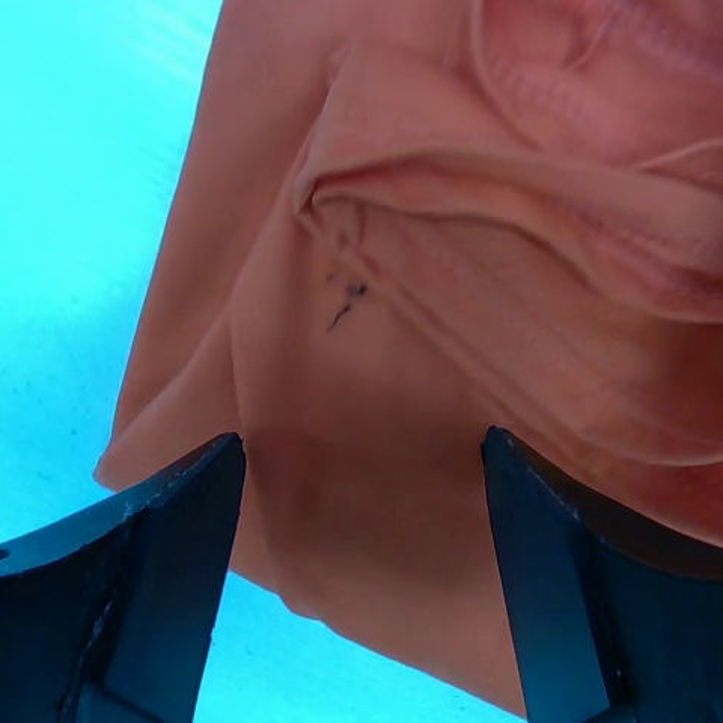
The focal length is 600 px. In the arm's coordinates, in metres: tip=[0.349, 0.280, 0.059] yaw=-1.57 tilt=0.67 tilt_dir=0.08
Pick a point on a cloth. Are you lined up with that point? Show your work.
Cloth: pixel (567, 222)
Where the gripper would land if it went straight down: (368, 426)
Error right in the picture ≈ 0.049 m
Error up in the picture ≈ 0.053 m
Picture right, in the arm's axes = (cos(yaw), sin(yaw)) = (cos(-1.57), sin(-1.57)) = (0.001, -1.000)
Picture up, in the arm's axes = (-sin(yaw), cos(yaw)) = (1.000, 0.001)
Move = error right · picture right + error up · picture up = 0.049 · (0.001, -1.000) + 0.053 · (1.000, 0.001) = (0.053, -0.049) m
Goal = tip + move = (0.349, 0.280) + (0.053, -0.049) = (0.402, 0.231) m
Distance to move = √(0.053² + (-0.049)²) = 0.072 m
Lined up (within 0.02 m)? 0.072 ≥ 0.02, so no
